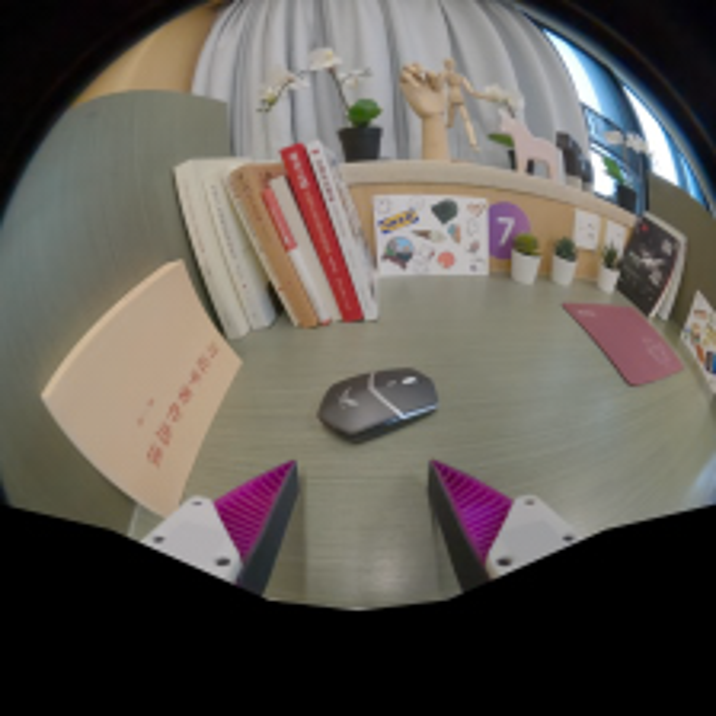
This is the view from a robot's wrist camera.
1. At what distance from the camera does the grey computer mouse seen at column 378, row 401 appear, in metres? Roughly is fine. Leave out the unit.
0.23
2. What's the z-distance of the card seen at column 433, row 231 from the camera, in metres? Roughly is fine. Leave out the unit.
0.45
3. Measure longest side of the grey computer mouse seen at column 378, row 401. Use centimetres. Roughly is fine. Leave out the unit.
10
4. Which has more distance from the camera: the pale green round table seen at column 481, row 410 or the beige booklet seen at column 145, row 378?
pale green round table
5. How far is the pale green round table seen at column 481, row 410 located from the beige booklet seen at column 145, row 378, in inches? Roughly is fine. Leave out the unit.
12
